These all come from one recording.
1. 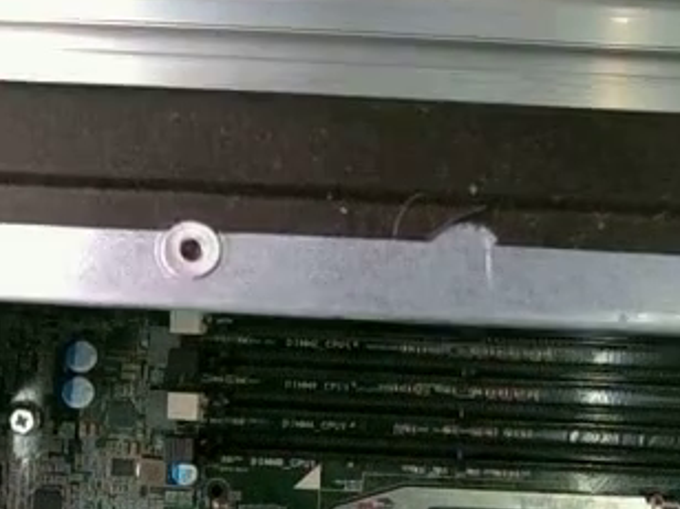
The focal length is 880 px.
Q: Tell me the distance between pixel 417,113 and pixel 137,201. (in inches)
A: Roughly 1.0 in.
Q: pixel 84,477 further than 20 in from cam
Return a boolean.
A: False
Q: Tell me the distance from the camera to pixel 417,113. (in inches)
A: Roughly 2.9 in.
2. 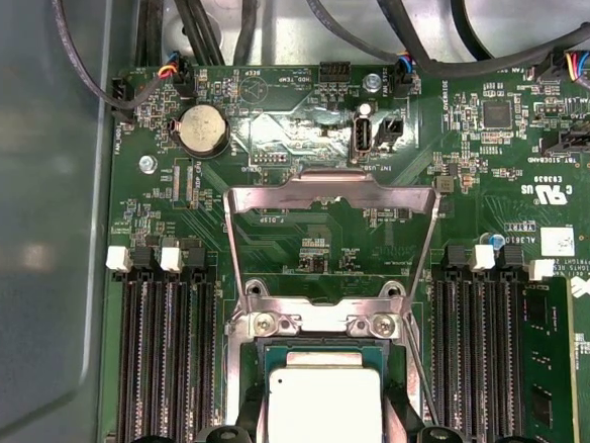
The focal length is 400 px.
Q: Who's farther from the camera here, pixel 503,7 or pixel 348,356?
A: Pixel 503,7.
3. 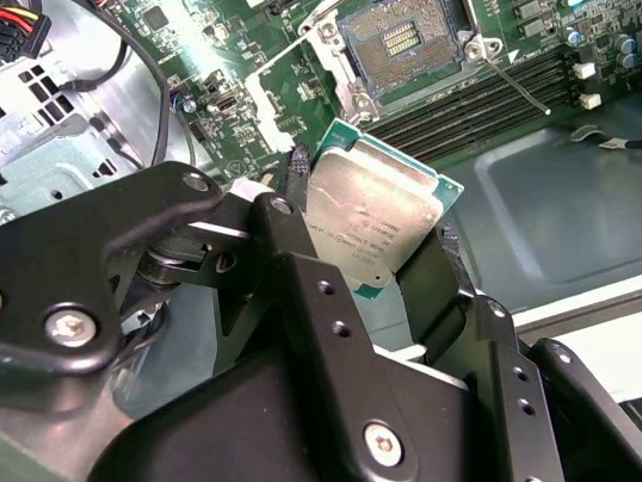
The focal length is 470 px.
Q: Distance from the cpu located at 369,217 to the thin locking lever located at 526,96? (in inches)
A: Roughly 7.5 in.
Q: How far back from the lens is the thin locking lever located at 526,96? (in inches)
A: Roughly 11.2 in.
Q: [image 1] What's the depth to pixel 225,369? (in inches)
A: Roughly 8.4 in.
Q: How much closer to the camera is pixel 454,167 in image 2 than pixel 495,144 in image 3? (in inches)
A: 5.6 in.
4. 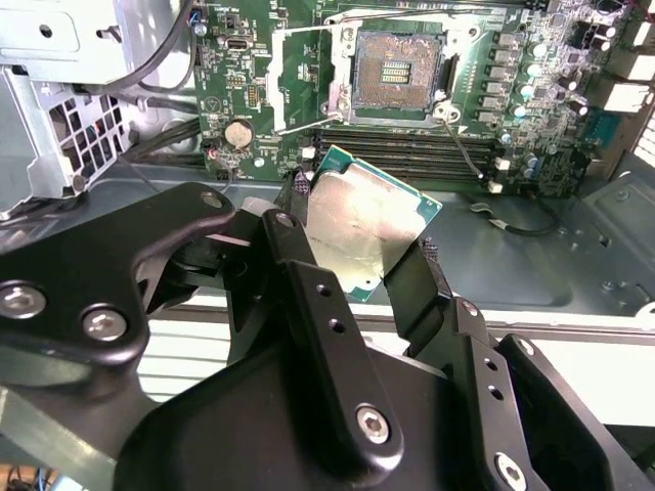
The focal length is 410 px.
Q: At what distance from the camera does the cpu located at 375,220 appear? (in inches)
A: Roughly 5.9 in.
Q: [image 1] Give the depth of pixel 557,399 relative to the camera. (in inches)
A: Roughly 9.0 in.
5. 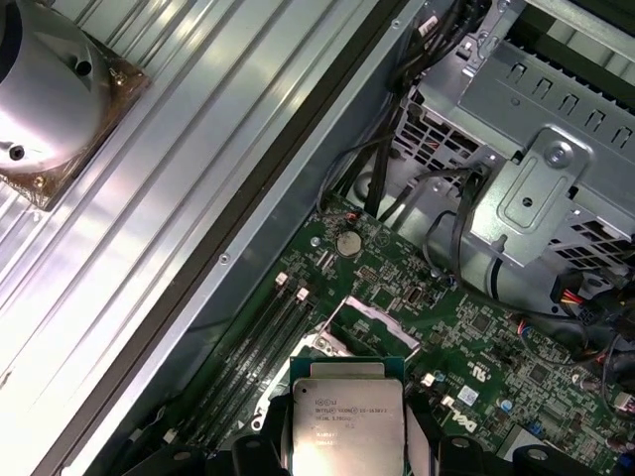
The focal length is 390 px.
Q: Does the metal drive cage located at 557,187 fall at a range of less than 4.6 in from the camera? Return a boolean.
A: False
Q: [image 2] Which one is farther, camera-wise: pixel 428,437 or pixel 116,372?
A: Pixel 116,372.
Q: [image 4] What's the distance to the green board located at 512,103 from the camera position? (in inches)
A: Roughly 11.5 in.
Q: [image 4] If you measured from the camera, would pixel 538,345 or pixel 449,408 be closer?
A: Pixel 449,408.
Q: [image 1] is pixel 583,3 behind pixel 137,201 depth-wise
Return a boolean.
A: True
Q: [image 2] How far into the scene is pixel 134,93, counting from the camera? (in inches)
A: Roughly 6.8 in.
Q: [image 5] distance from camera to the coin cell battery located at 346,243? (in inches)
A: Roughly 12.6 in.
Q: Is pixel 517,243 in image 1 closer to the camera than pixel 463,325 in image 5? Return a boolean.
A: True
